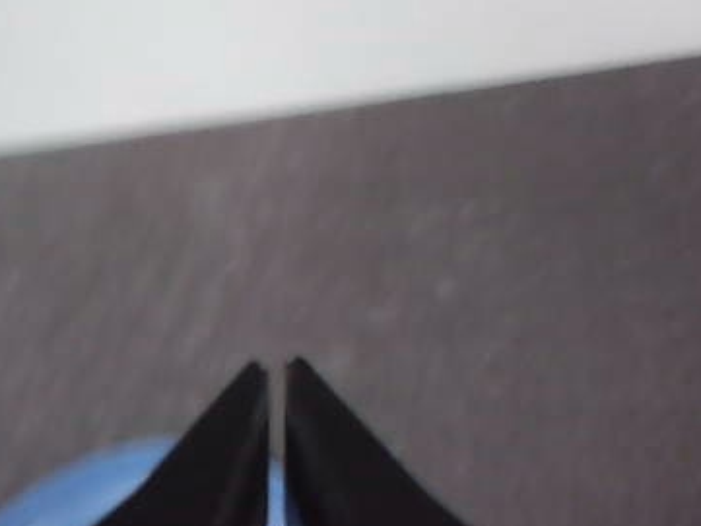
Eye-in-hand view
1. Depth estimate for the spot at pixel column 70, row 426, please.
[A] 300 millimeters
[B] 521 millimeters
B
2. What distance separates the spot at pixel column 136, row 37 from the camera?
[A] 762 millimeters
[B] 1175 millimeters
A
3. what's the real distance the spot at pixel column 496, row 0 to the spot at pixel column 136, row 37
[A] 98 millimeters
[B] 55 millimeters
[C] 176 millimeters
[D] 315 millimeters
D
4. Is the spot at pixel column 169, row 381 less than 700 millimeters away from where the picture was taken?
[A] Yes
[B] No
A
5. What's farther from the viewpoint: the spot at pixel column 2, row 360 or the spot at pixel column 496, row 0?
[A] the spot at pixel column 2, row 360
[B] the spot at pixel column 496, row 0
B
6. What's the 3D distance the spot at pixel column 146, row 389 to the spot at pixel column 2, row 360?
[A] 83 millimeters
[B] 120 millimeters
B
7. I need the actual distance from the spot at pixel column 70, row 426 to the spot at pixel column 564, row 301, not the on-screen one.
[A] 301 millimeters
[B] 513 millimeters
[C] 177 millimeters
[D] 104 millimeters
A
